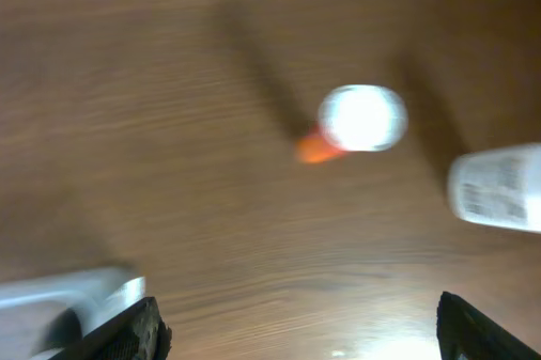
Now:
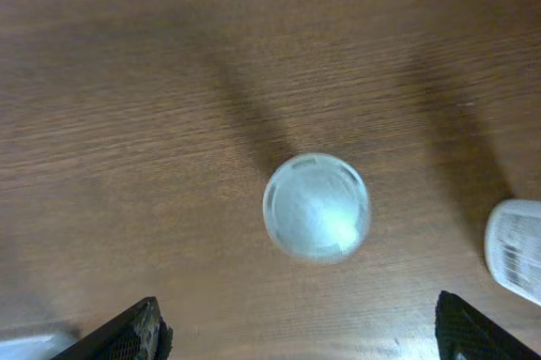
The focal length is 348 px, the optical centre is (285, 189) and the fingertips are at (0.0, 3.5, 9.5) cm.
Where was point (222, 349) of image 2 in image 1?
[249, 279]
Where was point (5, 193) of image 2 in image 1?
[68, 149]
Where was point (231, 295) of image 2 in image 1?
[257, 233]
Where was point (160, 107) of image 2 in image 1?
[203, 80]
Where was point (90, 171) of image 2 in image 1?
[142, 131]
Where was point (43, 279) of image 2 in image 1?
[101, 222]
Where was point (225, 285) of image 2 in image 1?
[252, 225]
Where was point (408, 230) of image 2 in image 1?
[394, 179]
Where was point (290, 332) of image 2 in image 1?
[304, 262]
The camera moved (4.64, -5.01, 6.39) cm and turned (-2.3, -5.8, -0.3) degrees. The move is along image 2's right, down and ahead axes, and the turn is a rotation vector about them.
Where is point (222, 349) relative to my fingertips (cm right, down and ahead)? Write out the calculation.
In image 1: (249, 279)
Lens distortion: small
With the camera's turn undone = (249, 279) rotated by (2.3, 5.8, 0.3) degrees = (284, 264)
Disparity in y = 264 − 349 = -85 px
Pixels from centre = 264 − 189 = 75 px
Depth = (focal length × move down − pixels from centre × move ahead) / disparity = (348 × (-5.01) − 75 × 6.39) / (-85) = (-1743.48 − 479.25) / (-85) = -2222.73 / (-85) = 26.1 cm
Right of the camera = (x − centre x) × depth / focal length = (222 − 285) × 26.1 / 348 = -4.7 cm
Down from the camera = (y − centre y) × depth / focal length = (349 − 189) × 26.1 / 348 = 12.0 cm
From the fingertips = (right, down, depth) − fingertips = (-4.7, 12.0, 26.1) − (0.0, 3.5, 9.5) = (-4.7, 8.5, 16.6) cm
Is that point where the fingertips would close? no
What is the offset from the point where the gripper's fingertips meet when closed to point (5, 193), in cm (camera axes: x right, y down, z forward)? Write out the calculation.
In image 1: (68, 149)
Lens distortion: small
With the camera's turn undone = (68, 149) rotated by (2.3, 5.8, 0.3) degrees = (113, 136)
Disparity in x = 113 − 5 = 108 px
Pixels from centre = 113 − 285 = -172 px
Depth = (focal length × move right − pixels from centre × move ahead) / disparity = (348 × 4.64 − (-172) × 6.39) / 108 = (1614.72 − (-1099.08)) / 108 = 2713.8 / 108 = 25.1 cm
Right of the camera ≈ -20.4 cm
Down from the camera ≈ 0.3 cm
From the fingertips = (right, down, depth) − fingertips = (-20.4, 0.3, 25.1) − (0.0, 3.5, 9.5) = (-20.4, -3.2, 15.6) cm
Is that point where the fingertips would close? no
